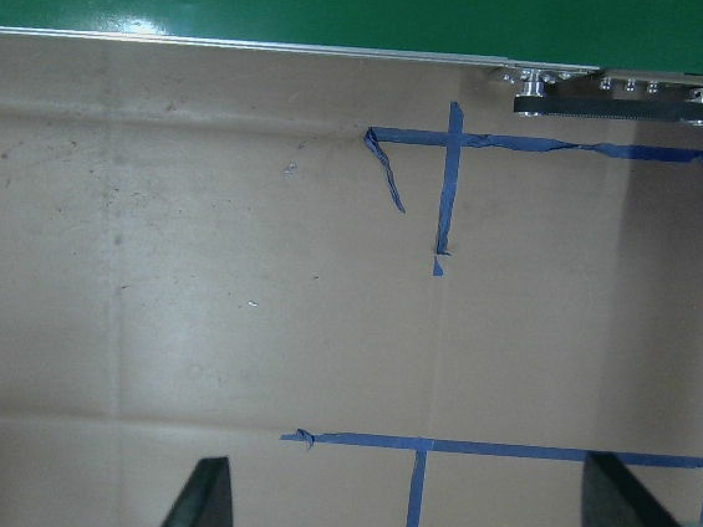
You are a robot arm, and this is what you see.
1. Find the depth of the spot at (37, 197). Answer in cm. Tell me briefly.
Seen from the camera, the spot at (37, 197) lies at a depth of 43.7 cm.
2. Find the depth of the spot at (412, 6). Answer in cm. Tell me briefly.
Seen from the camera, the spot at (412, 6) lies at a depth of 34.0 cm.
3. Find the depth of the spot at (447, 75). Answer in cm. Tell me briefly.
Seen from the camera, the spot at (447, 75) lies at a depth of 41.2 cm.
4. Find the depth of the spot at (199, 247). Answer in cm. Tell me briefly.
Seen from the camera, the spot at (199, 247) lies at a depth of 44.1 cm.
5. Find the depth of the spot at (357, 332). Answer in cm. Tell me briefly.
Seen from the camera, the spot at (357, 332) lies at a depth of 45.0 cm.
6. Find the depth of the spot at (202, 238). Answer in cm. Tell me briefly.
Seen from the camera, the spot at (202, 238) lies at a depth of 43.9 cm.
